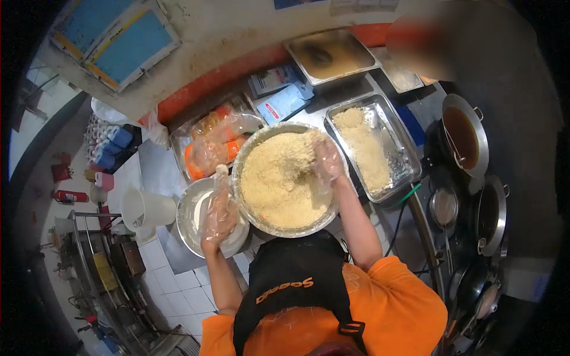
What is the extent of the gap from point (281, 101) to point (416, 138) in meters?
0.832

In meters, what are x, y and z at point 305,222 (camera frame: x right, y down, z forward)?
(0.049, 0.151, 0.546)

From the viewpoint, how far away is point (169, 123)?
71.4 centimetres

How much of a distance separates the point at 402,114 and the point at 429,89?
32.6cm

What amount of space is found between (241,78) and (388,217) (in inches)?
59.66

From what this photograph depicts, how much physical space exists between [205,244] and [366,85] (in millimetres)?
841

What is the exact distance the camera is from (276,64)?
0.696 metres

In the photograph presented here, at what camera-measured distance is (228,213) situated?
370 mm

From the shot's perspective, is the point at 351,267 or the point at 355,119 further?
the point at 355,119

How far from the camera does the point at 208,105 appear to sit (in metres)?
0.759

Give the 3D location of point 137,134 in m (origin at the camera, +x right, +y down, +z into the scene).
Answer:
(-1.865, -0.472, 1.621)

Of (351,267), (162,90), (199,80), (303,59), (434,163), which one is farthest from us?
(434,163)

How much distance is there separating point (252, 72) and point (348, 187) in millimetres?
624

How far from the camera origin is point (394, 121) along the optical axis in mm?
647

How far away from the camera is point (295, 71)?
70.0 centimetres

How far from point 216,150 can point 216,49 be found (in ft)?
1.254

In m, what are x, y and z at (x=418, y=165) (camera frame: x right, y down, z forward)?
(0.516, -0.031, 0.602)

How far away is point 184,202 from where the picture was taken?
1.840ft

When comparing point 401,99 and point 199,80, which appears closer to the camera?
point 199,80

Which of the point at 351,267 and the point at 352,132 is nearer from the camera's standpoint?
the point at 351,267

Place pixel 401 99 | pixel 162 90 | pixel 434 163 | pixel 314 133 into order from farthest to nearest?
pixel 401 99
pixel 434 163
pixel 162 90
pixel 314 133

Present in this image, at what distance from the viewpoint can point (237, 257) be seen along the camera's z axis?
1.445 m

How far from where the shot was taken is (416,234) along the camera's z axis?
53.55 inches
